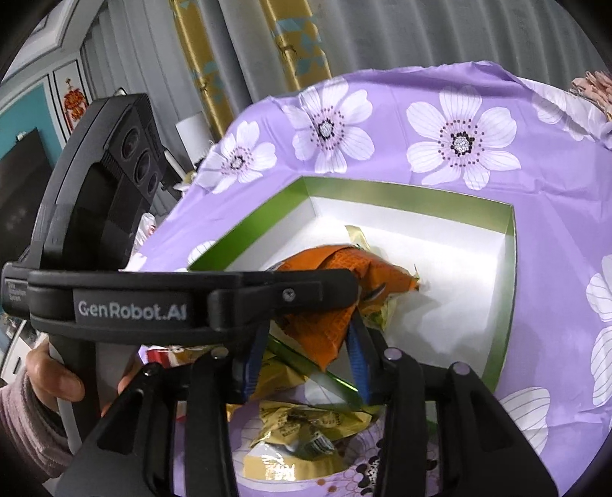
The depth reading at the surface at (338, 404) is 0.151 m.
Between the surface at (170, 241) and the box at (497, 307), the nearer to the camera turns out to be the box at (497, 307).
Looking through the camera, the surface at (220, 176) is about 0.619 m away.
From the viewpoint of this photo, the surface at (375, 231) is 0.291 m away.
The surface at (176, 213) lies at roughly 0.550 m from the camera.
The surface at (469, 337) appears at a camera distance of 0.154 m.
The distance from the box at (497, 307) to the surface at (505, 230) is 0.083 m.
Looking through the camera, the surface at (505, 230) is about 0.171 m away.
